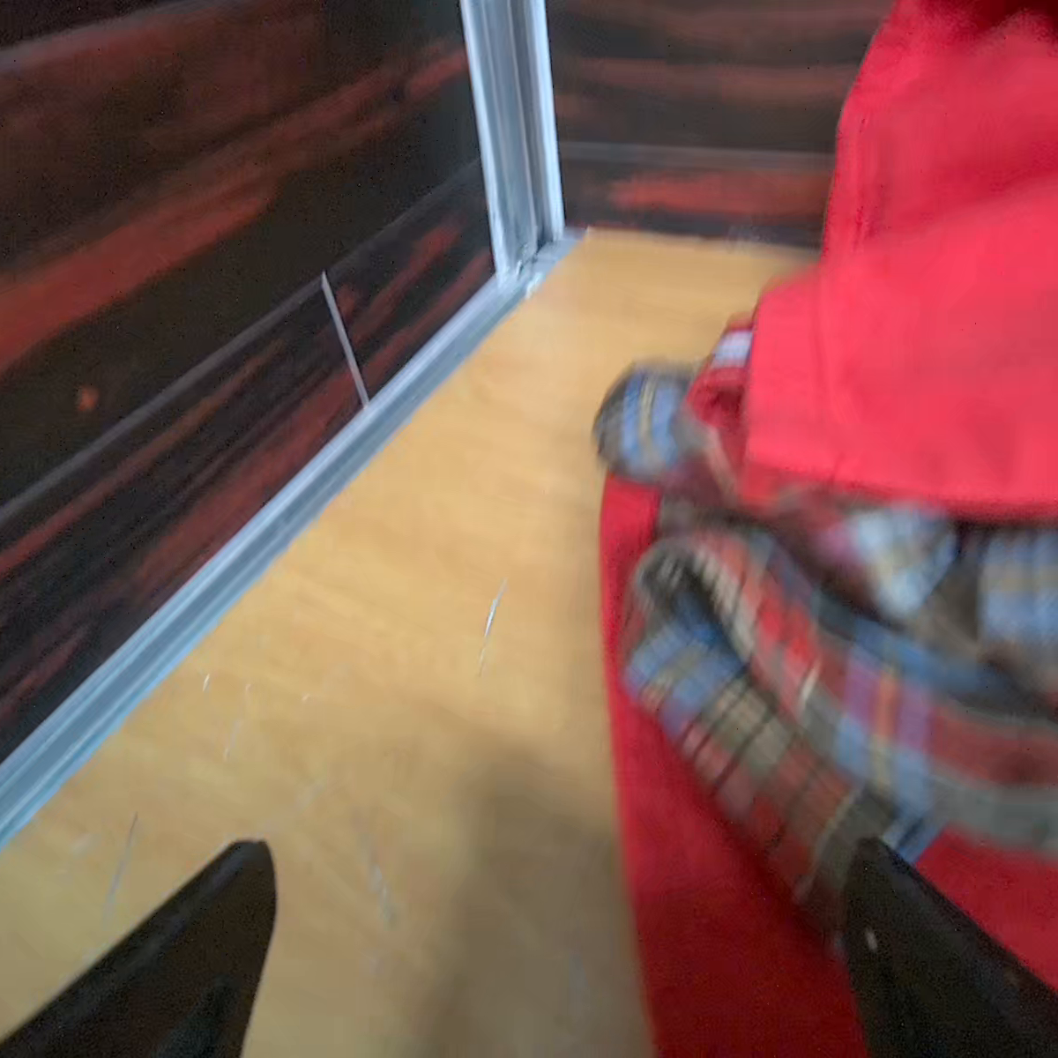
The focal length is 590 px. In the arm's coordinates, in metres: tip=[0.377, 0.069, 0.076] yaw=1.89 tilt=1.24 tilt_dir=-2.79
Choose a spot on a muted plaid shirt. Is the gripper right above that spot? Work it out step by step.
Muted plaid shirt: at (962, 642)
Spot straight below the gripper: (562, 972)
Error right in the image ~ 0.097 m
Error up in the image ~ 0.048 m
Image right, in the arm's axes = (cos(yaw), sin(yaw)) = (cos(1.89), sin(1.89)) = (-0.314, 0.949)
Image up, in the arm's axes = (-sin(yaw), cos(yaw)) = (-0.949, -0.314)
Move = error right * image right + error up * image up = 0.097 * (-0.314, 0.949) + 0.048 * (-0.949, -0.314) = (-0.076, 0.077) m
Target = tip + move = (0.377, 0.069) + (-0.076, 0.077) = (0.301, 0.146) m
Length of the move = sqrt((-0.076)**2 + 0.077**2) = 0.108 m
Lined up (within 0.02 m)? 0.108 >= 0.02, so no
